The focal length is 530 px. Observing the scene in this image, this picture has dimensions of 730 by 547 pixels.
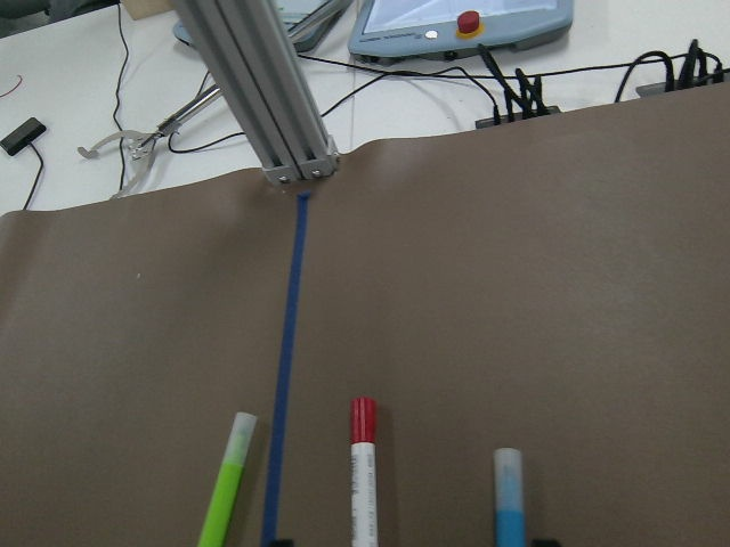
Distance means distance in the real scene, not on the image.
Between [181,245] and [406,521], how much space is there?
0.326m

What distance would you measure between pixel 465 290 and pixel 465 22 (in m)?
0.423

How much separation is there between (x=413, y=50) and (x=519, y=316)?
1.509 feet

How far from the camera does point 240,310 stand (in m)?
0.447

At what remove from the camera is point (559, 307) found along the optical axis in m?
0.373

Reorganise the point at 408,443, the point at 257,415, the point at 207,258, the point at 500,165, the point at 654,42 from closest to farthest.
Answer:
the point at 408,443 < the point at 257,415 < the point at 500,165 < the point at 207,258 < the point at 654,42

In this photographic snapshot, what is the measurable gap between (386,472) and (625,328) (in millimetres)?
186

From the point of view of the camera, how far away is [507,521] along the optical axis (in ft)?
0.992

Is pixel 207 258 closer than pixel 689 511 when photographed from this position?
No

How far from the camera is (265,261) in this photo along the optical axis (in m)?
0.468

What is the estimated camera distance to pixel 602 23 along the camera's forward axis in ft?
2.203

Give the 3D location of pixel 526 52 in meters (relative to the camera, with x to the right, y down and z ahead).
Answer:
(0.207, -0.281, 0.675)

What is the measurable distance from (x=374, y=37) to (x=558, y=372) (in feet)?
1.848

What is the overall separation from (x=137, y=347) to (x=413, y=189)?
0.910ft

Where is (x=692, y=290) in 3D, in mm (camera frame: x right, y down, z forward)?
(221, 12, 355)

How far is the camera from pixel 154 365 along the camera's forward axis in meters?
0.441

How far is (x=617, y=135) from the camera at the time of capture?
440 millimetres

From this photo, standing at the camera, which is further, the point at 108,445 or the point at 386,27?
the point at 386,27

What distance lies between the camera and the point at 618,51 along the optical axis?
0.636 meters

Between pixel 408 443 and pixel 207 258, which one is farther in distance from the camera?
pixel 207 258

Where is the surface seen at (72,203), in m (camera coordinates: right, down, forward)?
(-0.428, -0.100, 0.769)

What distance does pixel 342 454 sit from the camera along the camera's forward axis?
1.178 feet

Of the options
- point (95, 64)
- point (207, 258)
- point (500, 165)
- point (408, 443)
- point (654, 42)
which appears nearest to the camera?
point (408, 443)
